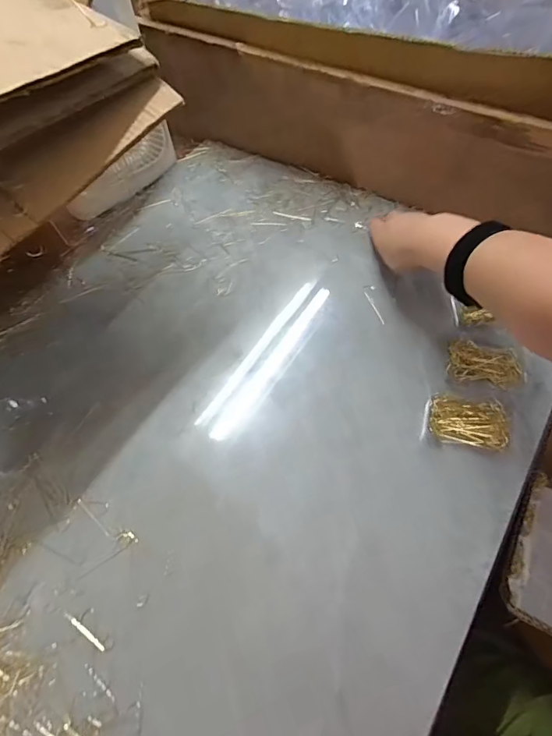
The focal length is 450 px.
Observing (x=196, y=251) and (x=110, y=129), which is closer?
(x=110, y=129)

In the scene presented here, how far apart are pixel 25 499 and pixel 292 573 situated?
268 mm

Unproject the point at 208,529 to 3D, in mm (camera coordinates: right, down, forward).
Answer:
(-62, 148, 408)

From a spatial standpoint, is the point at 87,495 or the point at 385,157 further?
the point at 385,157

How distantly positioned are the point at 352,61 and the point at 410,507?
1.633ft

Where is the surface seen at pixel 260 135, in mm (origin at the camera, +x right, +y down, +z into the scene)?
(-25, -357, 684)

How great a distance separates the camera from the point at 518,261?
329 mm

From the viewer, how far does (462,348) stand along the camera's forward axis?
0.466 m

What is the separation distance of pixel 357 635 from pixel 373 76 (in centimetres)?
57.7

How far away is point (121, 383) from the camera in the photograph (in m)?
0.507

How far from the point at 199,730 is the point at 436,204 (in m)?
0.619

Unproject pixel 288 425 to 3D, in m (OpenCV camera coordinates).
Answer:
(0.013, 0.059, 0.456)

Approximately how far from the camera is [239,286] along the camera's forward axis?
0.563 m

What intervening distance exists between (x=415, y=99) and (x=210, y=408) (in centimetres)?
41.9

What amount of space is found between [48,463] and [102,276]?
25.1 centimetres

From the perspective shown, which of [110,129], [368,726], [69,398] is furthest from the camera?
[69,398]

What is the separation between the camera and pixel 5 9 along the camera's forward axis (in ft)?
1.241

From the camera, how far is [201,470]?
441mm

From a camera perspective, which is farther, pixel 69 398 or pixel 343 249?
pixel 343 249

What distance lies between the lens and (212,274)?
0.573 m

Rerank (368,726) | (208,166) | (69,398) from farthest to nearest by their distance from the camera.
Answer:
1. (208,166)
2. (69,398)
3. (368,726)

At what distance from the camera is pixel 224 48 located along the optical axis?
1.969 feet

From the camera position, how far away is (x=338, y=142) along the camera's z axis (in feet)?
2.013
